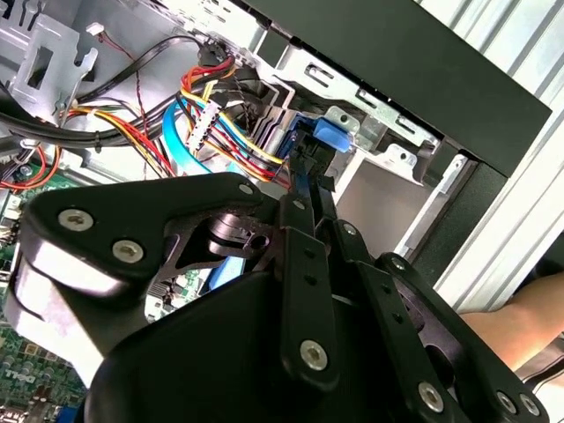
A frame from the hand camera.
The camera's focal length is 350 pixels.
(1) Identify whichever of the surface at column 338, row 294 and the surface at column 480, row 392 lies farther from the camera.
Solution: the surface at column 338, row 294
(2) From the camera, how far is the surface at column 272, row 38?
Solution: 0.138m
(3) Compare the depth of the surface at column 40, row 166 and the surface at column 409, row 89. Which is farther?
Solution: the surface at column 40, row 166
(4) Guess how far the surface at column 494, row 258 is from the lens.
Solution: 0.399m
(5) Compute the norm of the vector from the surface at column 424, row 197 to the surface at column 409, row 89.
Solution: 0.057m
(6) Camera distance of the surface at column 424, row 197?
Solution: 0.176m
